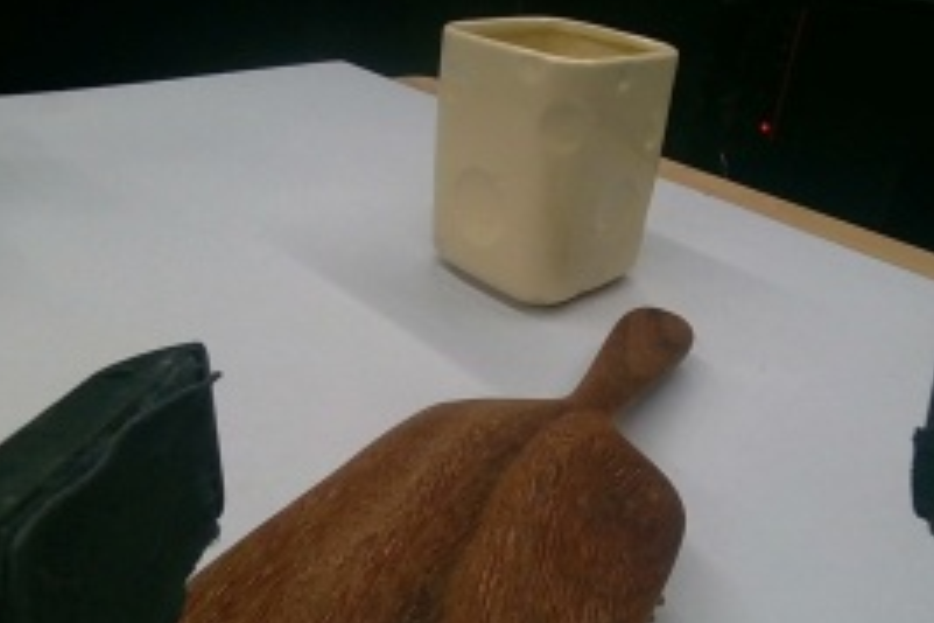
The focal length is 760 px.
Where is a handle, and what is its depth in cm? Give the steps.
Location: (648, 337)
Edges: (605, 340), (650, 384)
Size in pixels = √((650 − 605)² + (384 − 340)²) = 63 px
Physical size ≈ 2.4 cm
Depth = focal length × physical size ÷ size in pixels = 760 × 2.4 ÷ 63 = 29.0 cm
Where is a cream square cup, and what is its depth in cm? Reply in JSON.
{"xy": [550, 85], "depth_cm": 28.4}
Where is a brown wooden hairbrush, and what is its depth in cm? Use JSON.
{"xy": [428, 607], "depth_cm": 15.9}
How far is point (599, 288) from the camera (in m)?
0.364
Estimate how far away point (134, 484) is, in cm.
7.2
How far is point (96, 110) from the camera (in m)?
0.514
